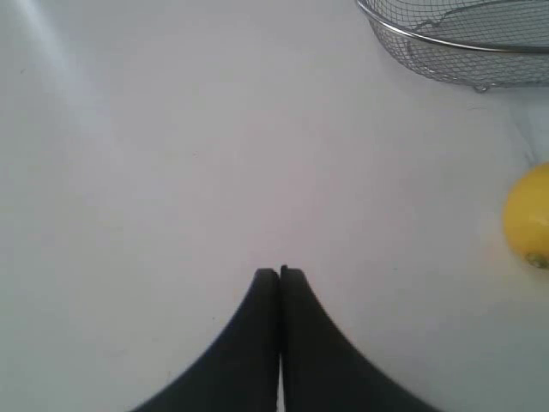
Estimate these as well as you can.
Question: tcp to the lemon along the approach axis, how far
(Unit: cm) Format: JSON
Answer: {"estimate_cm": 8.7}

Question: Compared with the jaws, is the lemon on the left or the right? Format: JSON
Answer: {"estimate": "right"}

